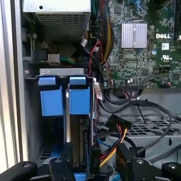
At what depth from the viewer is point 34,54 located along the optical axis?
0.624 ft

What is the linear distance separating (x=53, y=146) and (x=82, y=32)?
172mm

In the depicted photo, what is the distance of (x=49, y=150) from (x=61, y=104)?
0.10m

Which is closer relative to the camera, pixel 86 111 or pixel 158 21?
pixel 86 111

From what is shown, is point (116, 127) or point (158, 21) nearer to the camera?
point (116, 127)

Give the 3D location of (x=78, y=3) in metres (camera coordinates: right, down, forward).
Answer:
(-0.012, -0.080, 0.166)

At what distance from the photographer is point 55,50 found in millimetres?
302

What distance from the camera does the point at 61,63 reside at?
0.806 feet

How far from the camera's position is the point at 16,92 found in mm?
167

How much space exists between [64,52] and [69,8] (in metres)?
0.15

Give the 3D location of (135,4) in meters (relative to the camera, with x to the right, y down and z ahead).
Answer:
(0.076, -0.145, 0.309)

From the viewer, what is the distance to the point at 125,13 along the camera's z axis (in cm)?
31.4

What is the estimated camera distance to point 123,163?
0.415 feet

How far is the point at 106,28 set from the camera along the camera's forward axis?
0.809ft

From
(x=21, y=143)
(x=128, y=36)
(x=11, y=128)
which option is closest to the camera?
(x=21, y=143)

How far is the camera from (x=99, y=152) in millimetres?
160

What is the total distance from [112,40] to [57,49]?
10.4cm

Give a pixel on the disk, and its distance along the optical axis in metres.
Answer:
[72,123], 0.190 metres
